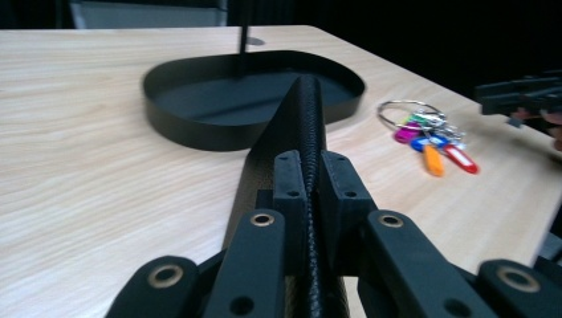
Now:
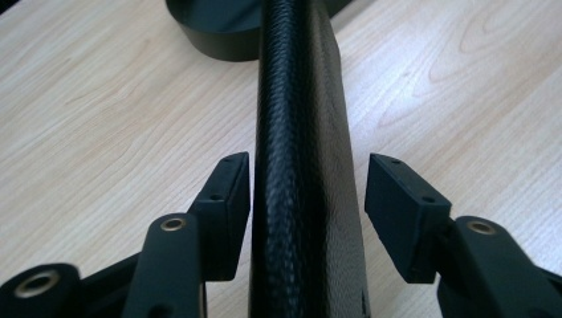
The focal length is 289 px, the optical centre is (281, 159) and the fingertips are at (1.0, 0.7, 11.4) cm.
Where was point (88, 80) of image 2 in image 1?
[15, 113]
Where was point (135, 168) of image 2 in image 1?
[38, 205]
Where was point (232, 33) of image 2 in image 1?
[195, 122]
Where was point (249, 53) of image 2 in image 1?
[202, 143]
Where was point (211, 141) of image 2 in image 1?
[141, 199]
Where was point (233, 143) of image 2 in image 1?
[165, 206]
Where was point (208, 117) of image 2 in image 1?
[145, 179]
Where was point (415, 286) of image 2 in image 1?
out of view
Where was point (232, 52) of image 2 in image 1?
[187, 137]
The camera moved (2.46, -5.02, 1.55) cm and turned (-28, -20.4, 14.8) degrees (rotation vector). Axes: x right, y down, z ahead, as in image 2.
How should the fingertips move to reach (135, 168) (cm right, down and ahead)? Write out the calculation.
Match in image 1: (38, 205)
Lens distortion: small
Without the rotation = (38, 205) rotated by (28, 20.4, -14.8) degrees = (176, 104)
Disparity in y = 104 - 168 = -64 px
Pixels from centre = 104 - 159 = -55 px
Depth = (focal length * move down - pixels from centre * move ahead) / disparity = (289 * (-5.02) - (-55) * 1.55) / (-64) = (-1450.78 - (-85.25)) / (-64) = -1365.53 / (-64) = 21.3 cm
Right of the camera = (x - centre x) * depth / focal length = (135 - 281) * 21.3 / 289 = -10.8 cm
Down from the camera = (y - centre y) * depth / focal length = (168 - 159) * 21.3 / 289 = 0.7 cm
Offset = (right, down, depth) - fingertips = (-10.8, 0.7, 21.3) - (1.0, 0.7, 11.4) = (-11.8, 0.0, 9.9) cm
If I closed now, would that point be between the fingertips? no
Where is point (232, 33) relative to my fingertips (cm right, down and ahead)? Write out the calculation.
Match in image 1: (195, 122)
Lens distortion: small
Without the rotation = (195, 122) rotated by (28, 20.4, -14.8) degrees = (268, -24)
Disparity in y = -24 - 33 = -57 px
Pixels from centre = -24 - 159 = -183 px
Depth = (focal length * move down - pixels from centre * move ahead) / disparity = (289 * (-5.02) - (-183) * 1.55) / (-57) = (-1450.78 - (-283.65)) / (-57) = -1167.13 / (-57) = 20.5 cm
Right of the camera = (x - centre x) * depth / focal length = (232 - 281) * 20.5 / 289 = -3.5 cm
Down from the camera = (y - centre y) * depth / focal length = (33 - 159) * 20.5 / 289 = -8.9 cm
Offset = (right, down, depth) - fingertips = (-3.5, -8.9, 20.5) - (1.0, 0.7, 11.4) = (-4.5, -9.6, 9.1) cm
If I closed now, would that point be between the fingertips? no
